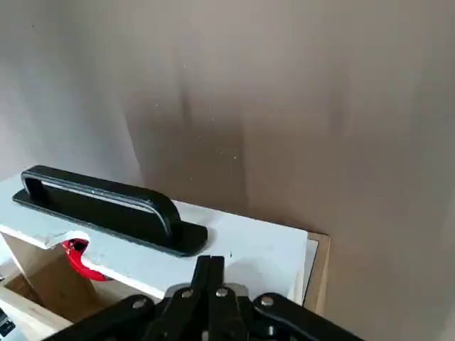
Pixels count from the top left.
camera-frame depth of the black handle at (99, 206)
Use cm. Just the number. 22.1
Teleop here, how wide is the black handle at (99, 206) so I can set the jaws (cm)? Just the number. 3.7
